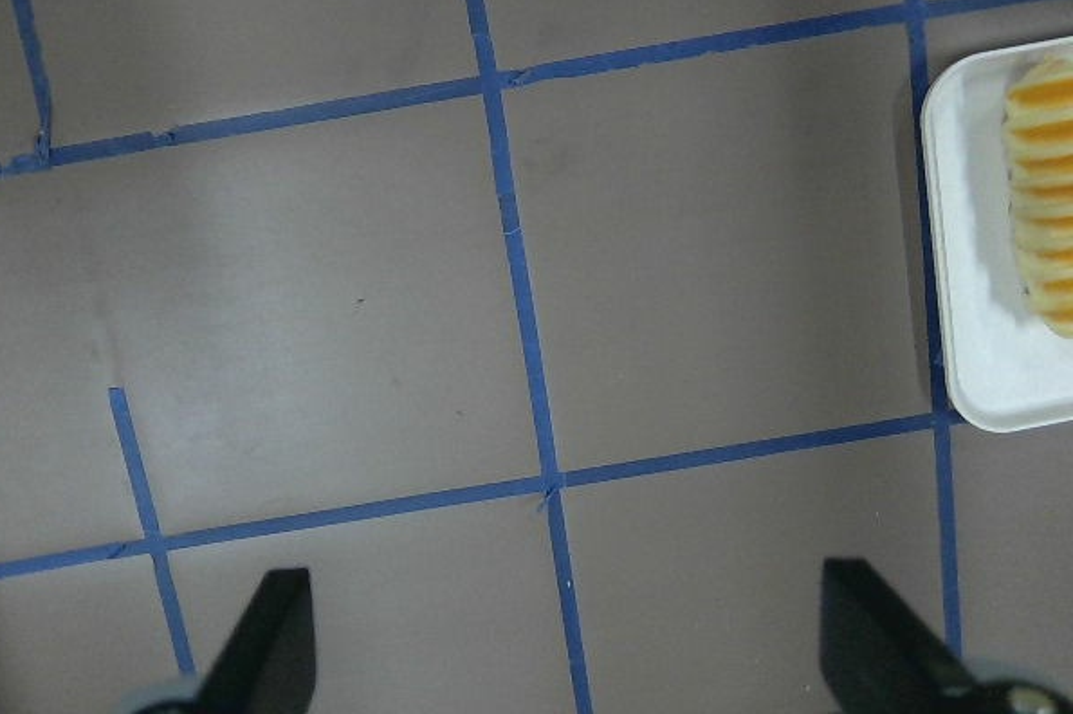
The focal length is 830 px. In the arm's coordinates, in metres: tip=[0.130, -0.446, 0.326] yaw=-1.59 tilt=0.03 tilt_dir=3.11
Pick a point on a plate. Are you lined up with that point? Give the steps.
Plate: at (1007, 363)
Where the gripper would land: (522, 312)
Error right in the image: about 0.289 m
Error up in the image: about -0.035 m
Image right, in the arm's axes = (cos(yaw), sin(yaw)) = (cos(-1.59), sin(-1.59)) = (-0.019, -1.000)
Image up, in the arm's axes = (-sin(yaw), cos(yaw)) = (1.000, -0.019)
Move = error right * image right + error up * image up = 0.289 * (-0.019, -1.000) + (-0.035) * (1.000, -0.019) = (-0.040, -0.288) m
Target = tip + move = (0.130, -0.446) + (-0.040, -0.288) = (0.090, -0.734) m
Distance to move = sqrt((-0.040)^2 + (-0.288)^2) = 0.291 m
Lined up (within 0.02 m)? 0.291 >= 0.02, so no
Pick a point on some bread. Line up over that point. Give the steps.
Bread: at (1039, 101)
Where the gripper would land: (522, 312)
Error right in the image: about 0.275 m
Error up in the image: about 0.114 m
Image right, in the arm's axes = (cos(yaw), sin(yaw)) = (cos(-1.59), sin(-1.59)) = (-0.019, -1.000)
Image up, in the arm's axes = (-sin(yaw), cos(yaw)) = (1.000, -0.019)
Move = error right * image right + error up * image up = 0.275 * (-0.019, -1.000) + 0.114 * (1.000, -0.019) = (0.109, -0.277) m
Target = tip + move = (0.130, -0.446) + (0.109, -0.277) = (0.239, -0.723) m
Distance to move = sqrt(0.109^2 + (-0.277)^2) = 0.298 m
Lined up to begin with (within 0.02 m)? 0.298 >= 0.02, so no
